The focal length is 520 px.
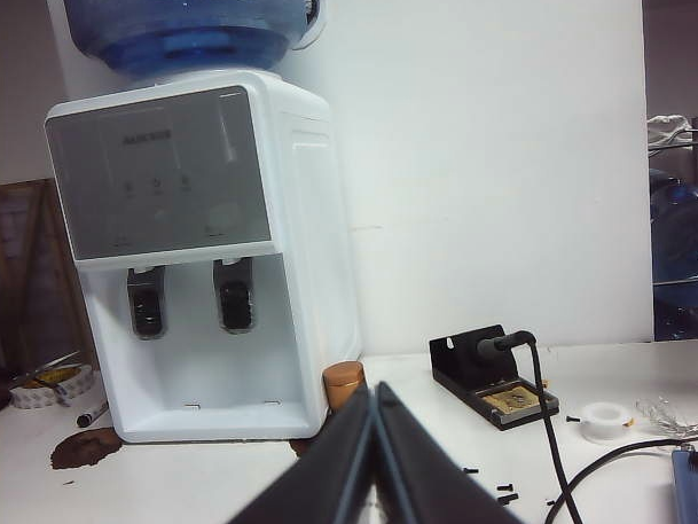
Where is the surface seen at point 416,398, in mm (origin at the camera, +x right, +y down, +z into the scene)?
(82, 166, 634)

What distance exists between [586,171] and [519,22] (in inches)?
8.39

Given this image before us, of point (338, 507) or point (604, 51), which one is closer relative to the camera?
point (338, 507)

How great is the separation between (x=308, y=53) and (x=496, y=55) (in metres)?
0.25

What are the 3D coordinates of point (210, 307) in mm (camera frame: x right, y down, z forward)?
(-160, 53, 608)

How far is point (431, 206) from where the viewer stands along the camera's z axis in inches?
29.01

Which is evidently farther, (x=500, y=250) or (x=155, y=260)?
(x=500, y=250)

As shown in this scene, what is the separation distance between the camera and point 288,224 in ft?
1.72

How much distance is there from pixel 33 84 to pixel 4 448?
1319mm

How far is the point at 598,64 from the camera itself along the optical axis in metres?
0.67

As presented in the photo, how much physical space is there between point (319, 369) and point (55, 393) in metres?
0.47

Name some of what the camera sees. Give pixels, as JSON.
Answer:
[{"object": "water dispenser", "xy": [163, 174]}]

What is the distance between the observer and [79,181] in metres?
0.54

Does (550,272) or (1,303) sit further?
(1,303)

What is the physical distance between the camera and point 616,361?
0.66m

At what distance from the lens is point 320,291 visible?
60.0cm

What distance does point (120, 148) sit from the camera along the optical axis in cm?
52.4

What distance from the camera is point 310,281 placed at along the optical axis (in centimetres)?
57.2
